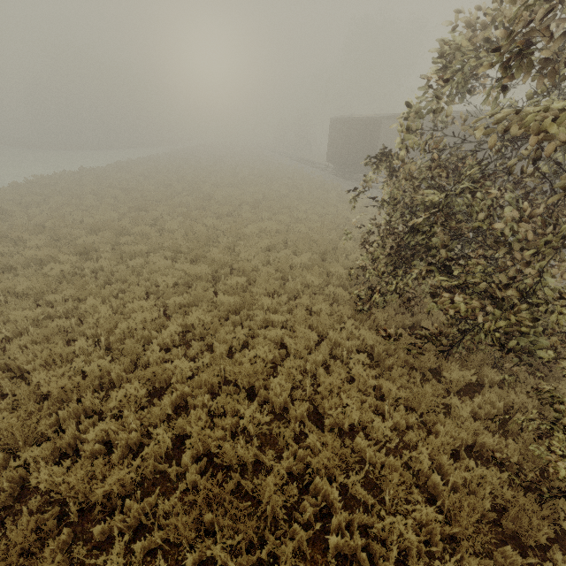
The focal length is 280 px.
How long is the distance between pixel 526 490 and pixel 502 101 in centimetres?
588

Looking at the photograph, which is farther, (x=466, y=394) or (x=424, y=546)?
(x=466, y=394)

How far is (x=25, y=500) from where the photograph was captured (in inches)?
160

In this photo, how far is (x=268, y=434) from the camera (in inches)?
199

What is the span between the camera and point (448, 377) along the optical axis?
582 cm

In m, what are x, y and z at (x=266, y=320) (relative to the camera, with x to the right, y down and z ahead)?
(-0.45, 1.02, 7.70)

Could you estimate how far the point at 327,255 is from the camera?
11477 mm

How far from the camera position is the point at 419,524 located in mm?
3934

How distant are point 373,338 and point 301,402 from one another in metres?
2.43

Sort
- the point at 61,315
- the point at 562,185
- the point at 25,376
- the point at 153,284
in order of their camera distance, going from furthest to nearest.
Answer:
the point at 153,284
the point at 61,315
the point at 25,376
the point at 562,185

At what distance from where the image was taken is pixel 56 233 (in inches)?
464

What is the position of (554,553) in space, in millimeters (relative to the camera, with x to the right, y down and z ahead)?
(3493, 3481, 3646)

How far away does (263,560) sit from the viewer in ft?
11.8

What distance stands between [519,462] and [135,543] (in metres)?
5.85

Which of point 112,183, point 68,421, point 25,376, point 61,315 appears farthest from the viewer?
point 112,183

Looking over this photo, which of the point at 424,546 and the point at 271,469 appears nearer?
the point at 424,546

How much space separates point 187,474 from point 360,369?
3.48 metres

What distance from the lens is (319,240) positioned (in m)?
11.9

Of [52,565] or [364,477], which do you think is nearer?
[52,565]

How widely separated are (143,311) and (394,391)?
6466mm
